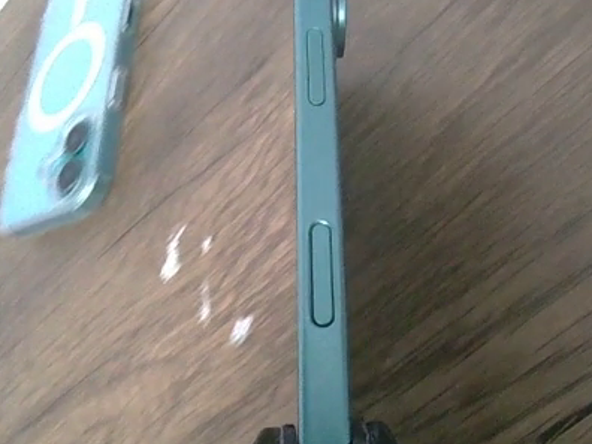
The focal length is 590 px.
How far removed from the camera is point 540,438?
118 millimetres

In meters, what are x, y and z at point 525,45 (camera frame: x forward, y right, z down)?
(0.153, 0.060, -0.046)

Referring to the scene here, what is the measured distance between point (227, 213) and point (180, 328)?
4.2cm

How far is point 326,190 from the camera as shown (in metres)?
0.10

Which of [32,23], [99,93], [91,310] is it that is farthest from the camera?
[32,23]

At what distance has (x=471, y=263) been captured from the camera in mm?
141

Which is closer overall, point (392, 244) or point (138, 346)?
point (392, 244)

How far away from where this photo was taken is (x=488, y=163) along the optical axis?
0.485ft

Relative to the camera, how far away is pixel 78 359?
0.732 ft

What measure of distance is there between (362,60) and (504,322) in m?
0.10

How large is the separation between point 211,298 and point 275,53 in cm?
9.1

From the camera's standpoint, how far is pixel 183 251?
0.681 feet

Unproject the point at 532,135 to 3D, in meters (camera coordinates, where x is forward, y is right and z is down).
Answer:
(0.143, 0.059, -0.021)

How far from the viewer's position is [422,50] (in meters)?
0.17

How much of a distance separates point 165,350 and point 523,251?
120 millimetres

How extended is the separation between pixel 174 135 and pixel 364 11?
0.09 meters

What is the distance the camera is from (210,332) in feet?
0.61

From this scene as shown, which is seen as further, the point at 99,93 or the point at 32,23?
the point at 32,23

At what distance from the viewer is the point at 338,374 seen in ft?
0.29

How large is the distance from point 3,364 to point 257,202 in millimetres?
145

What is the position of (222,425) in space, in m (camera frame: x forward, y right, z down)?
(0.171, -0.022, 0.060)

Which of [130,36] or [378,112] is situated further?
[130,36]

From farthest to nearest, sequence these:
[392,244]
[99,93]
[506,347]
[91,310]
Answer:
[99,93], [91,310], [392,244], [506,347]
